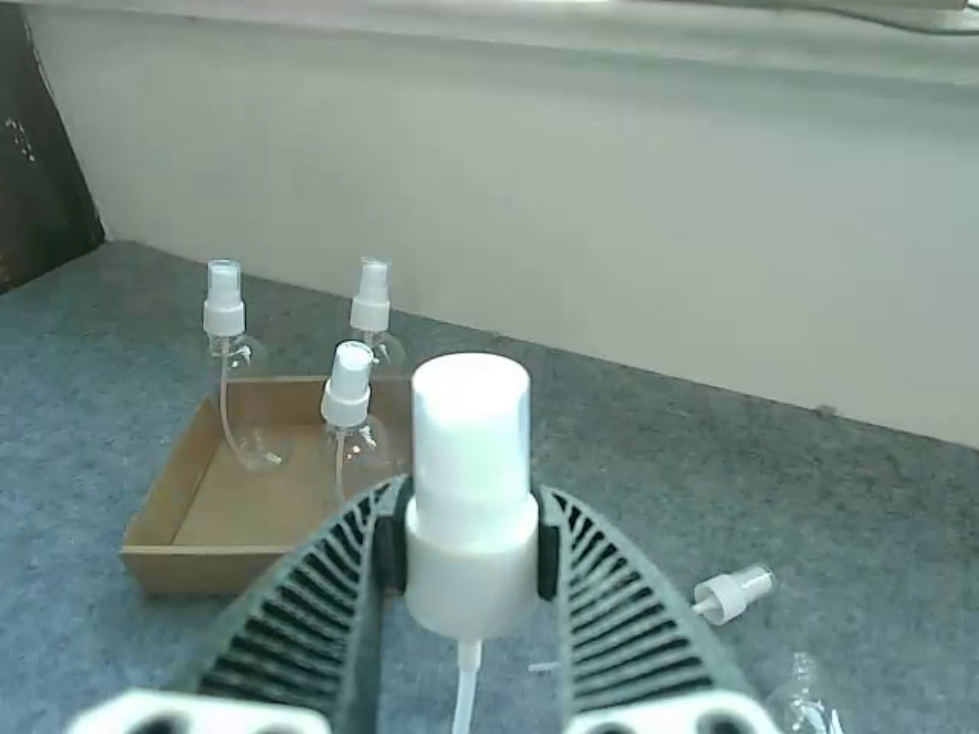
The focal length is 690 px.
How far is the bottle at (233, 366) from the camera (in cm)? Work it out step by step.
True size ~ 3.6 cm
Opposite edges: (211, 372), (266, 358)
Size in the image = sqrt((266 - 211)**2 + (372 - 358)**2) = 57 px
Depth = focal length * true size / size in the image = 690 * 3.6 / 57 = 43.6 cm
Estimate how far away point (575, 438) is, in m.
0.479
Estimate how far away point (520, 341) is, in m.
0.570
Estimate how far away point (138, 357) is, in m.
0.567
